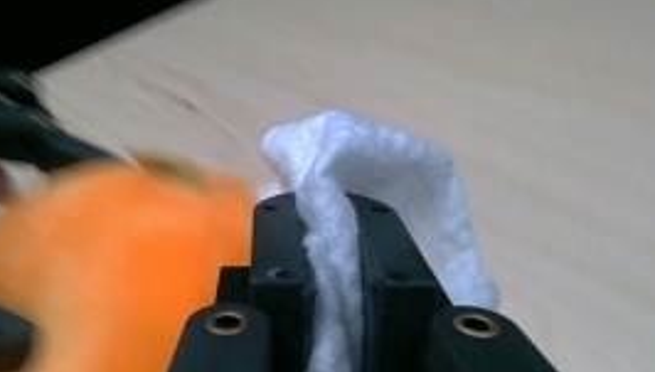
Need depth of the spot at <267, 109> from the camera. I'd say 36.7 centimeters.
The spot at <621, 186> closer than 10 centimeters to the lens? No.
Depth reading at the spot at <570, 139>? 29.8 centimeters from the camera.
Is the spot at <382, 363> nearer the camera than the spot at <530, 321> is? Yes.
